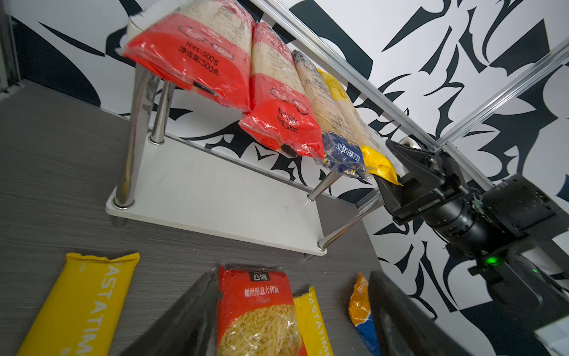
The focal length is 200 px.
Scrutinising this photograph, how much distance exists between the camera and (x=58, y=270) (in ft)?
0.959

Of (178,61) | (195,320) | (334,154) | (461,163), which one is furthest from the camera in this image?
(461,163)

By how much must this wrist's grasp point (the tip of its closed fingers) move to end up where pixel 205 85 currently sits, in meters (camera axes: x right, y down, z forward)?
(-0.063, -0.110, 0.053)

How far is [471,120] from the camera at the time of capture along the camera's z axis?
730mm

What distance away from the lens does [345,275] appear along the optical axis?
0.645 m

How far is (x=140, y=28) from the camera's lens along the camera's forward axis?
0.547 ft

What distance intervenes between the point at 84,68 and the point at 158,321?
2.047ft

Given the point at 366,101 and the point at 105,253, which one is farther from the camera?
the point at 366,101

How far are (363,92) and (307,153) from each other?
1.634 ft

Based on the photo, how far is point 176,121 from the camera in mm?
565

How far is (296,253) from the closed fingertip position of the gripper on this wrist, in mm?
518

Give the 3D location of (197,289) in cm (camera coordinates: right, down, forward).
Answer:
(-3.7, 4.4, 7.9)

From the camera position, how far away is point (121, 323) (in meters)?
0.297

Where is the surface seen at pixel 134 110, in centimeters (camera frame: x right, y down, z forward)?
(-17.4, -6.4, 22.3)

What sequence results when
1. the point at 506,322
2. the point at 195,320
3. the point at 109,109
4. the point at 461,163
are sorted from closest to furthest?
the point at 195,320, the point at 109,109, the point at 506,322, the point at 461,163

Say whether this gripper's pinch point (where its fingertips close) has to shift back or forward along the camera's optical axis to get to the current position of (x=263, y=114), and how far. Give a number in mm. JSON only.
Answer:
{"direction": "forward", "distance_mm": 69}

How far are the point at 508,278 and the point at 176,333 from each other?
0.352 m

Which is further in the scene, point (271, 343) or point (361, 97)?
point (361, 97)

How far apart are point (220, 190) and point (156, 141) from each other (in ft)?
0.568

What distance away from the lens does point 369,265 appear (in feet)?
2.463

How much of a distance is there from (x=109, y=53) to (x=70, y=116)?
0.159 metres

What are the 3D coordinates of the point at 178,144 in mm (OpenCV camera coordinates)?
(-273, -63, 489)

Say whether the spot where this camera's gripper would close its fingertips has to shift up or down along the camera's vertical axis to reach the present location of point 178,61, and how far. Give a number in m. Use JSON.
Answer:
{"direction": "up", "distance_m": 0.123}

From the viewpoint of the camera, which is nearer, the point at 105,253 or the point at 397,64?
the point at 105,253

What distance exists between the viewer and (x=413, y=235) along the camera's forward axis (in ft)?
2.682

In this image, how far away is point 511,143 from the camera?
64.3 centimetres

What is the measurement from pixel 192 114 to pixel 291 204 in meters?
0.377
